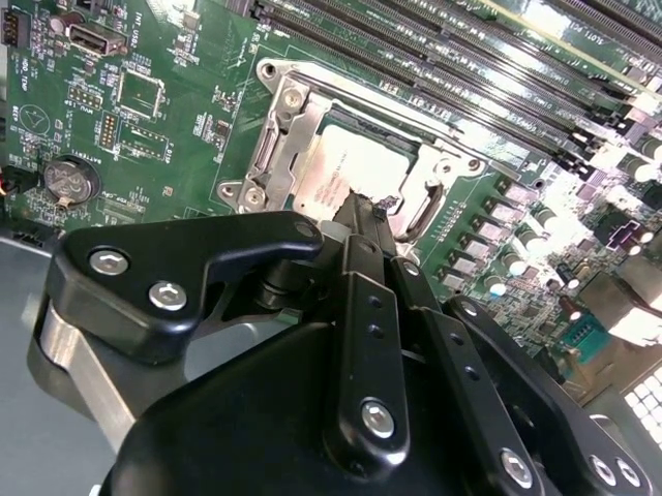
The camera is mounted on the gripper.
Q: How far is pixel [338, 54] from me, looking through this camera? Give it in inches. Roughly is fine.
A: 6
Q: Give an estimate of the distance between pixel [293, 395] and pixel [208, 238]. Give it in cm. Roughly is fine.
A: 4
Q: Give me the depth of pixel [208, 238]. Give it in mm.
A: 91
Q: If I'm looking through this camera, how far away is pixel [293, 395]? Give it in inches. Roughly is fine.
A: 3
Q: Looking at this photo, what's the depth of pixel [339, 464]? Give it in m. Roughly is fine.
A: 0.06
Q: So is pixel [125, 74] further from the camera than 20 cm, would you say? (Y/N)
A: N.
